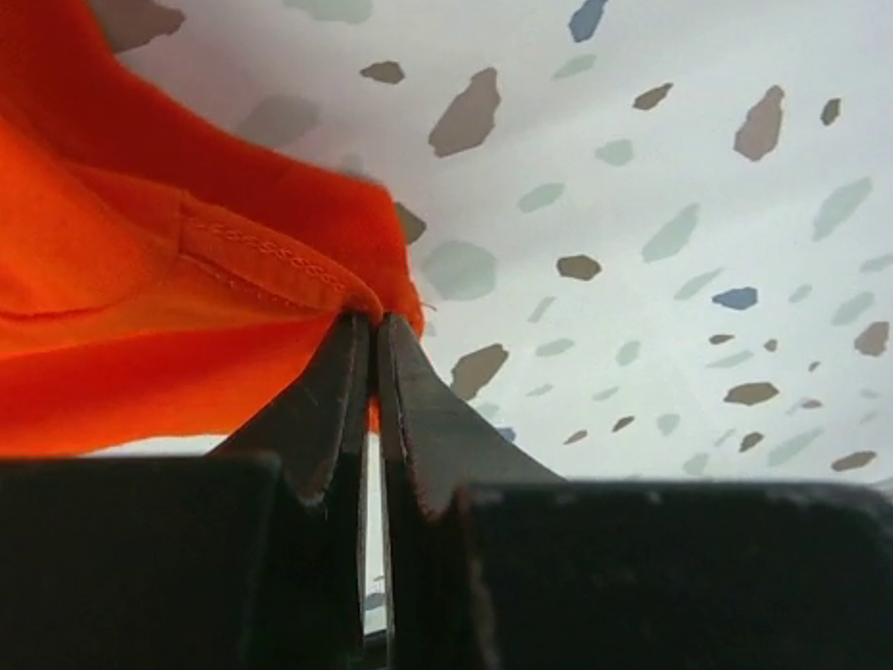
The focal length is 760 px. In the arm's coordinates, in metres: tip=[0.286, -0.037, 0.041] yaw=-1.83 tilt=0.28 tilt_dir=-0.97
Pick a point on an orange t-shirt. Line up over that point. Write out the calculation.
Orange t-shirt: at (12, 257)
Where the gripper would land: (355, 255)
Error right in the picture ≈ -0.069 m
Error up in the picture ≈ 0.013 m
Picture right, in the arm's axes = (cos(yaw), sin(yaw)) = (cos(-1.83), sin(-1.83)) = (-0.256, -0.967)
Picture up, in the arm's axes = (-sin(yaw), cos(yaw)) = (0.967, -0.256)
Move = error right · picture right + error up · picture up = -0.069 · (-0.256, -0.967) + 0.013 · (0.967, -0.256) = (0.030, 0.063) m
New position = tip + move = (0.286, -0.037) + (0.030, 0.063) = (0.316, 0.026) m
Distance to move = √(0.030² + 0.063²) = 0.070 m
Lined up already (within 0.02 m)? 0.070 ≥ 0.02, so no
